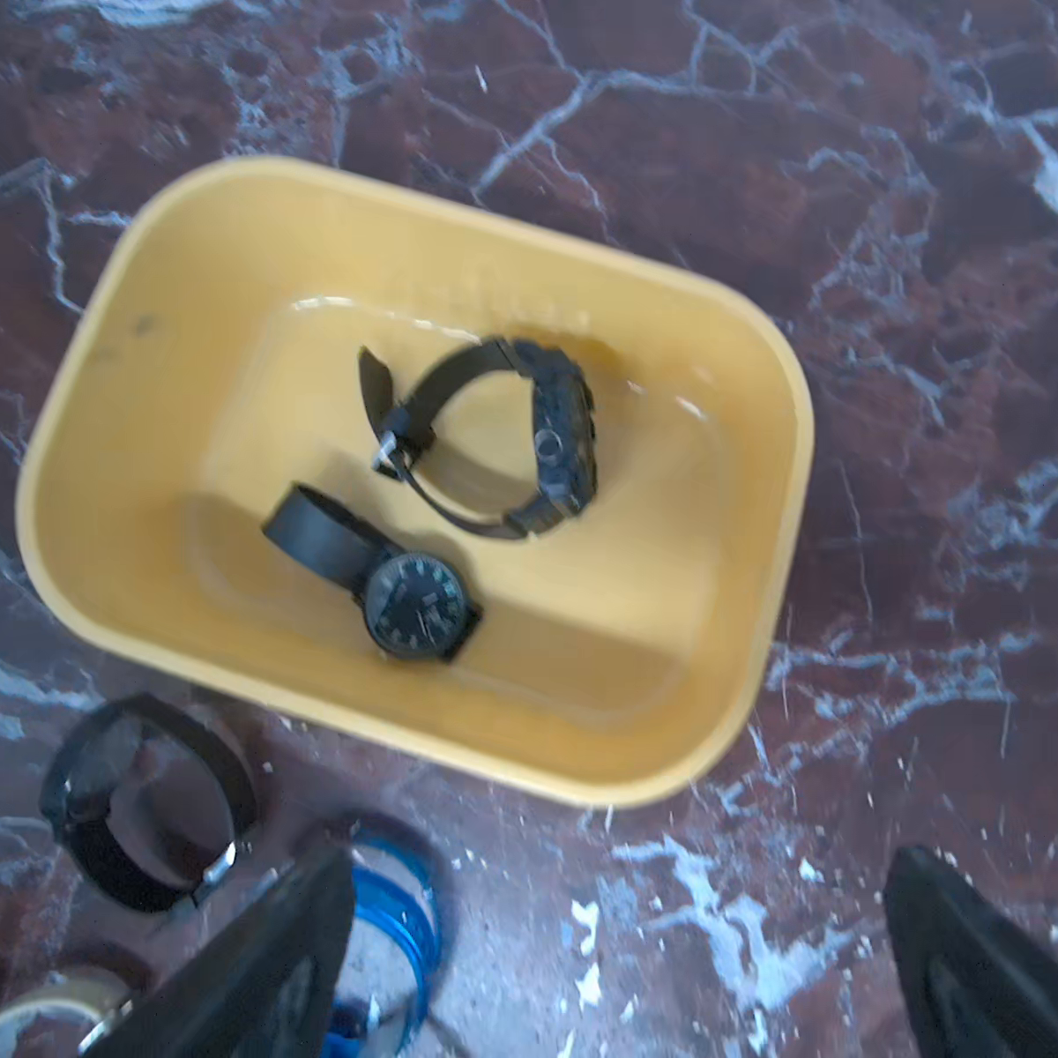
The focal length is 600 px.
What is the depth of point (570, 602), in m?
0.25
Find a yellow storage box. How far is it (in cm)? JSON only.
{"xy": [152, 412], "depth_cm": 22.8}
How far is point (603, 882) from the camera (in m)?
0.24
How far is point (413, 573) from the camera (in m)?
0.24
